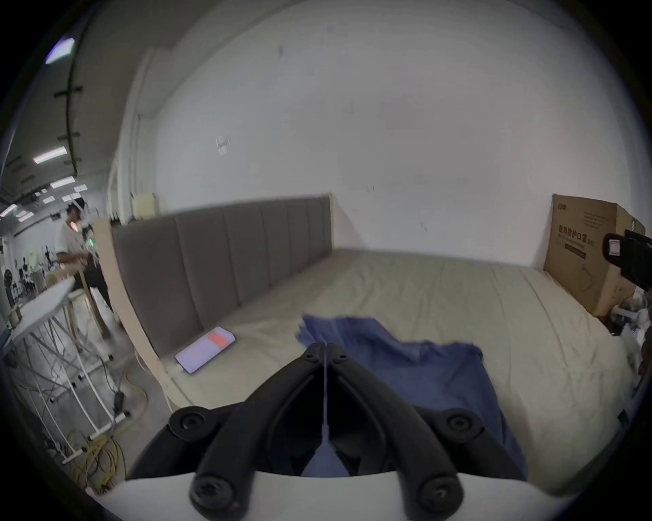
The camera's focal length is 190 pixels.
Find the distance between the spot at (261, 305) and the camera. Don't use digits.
twenty-four inches
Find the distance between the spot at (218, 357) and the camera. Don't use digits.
fifteen inches
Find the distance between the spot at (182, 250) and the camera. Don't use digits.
fifteen inches
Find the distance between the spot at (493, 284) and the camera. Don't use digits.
twenty-five inches
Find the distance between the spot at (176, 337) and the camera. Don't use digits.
fifteen inches
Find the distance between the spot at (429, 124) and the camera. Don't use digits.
thirty-three inches
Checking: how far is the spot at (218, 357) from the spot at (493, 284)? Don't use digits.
forty inches
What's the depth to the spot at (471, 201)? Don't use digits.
thirty-five inches
